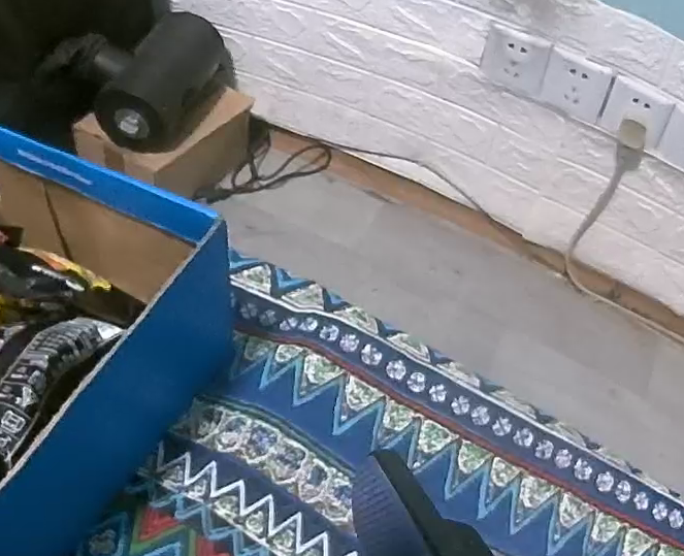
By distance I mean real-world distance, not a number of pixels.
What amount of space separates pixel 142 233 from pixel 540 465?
0.255 meters

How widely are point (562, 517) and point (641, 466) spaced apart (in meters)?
0.553

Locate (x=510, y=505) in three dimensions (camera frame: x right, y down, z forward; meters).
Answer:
(0.100, 0.122, 0.333)

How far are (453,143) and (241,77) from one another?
0.357m

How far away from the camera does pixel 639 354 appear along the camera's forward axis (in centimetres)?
88.4

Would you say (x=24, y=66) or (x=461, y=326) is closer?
(x=24, y=66)

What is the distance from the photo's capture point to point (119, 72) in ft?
2.680

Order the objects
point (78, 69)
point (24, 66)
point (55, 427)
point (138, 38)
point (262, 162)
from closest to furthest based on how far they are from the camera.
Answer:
point (55, 427)
point (24, 66)
point (78, 69)
point (138, 38)
point (262, 162)

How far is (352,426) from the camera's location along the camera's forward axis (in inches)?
13.50

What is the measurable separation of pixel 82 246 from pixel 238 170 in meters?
0.661

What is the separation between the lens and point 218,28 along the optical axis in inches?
36.93

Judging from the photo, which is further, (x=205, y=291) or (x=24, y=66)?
(x=24, y=66)

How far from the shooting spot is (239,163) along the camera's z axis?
1.016 meters

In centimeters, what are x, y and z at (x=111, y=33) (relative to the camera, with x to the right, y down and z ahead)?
(-32.2, -36.8, 85.1)

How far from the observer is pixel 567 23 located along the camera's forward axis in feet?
2.309

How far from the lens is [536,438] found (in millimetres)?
347

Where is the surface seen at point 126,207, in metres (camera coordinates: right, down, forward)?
(-0.110, -0.037, 0.313)

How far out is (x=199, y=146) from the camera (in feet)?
2.962

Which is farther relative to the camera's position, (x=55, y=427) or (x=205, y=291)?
(x=205, y=291)

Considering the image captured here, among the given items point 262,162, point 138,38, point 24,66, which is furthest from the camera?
point 262,162

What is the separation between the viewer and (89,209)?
13.11 inches

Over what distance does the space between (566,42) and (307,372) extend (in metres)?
0.589

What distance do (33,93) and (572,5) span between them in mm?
711
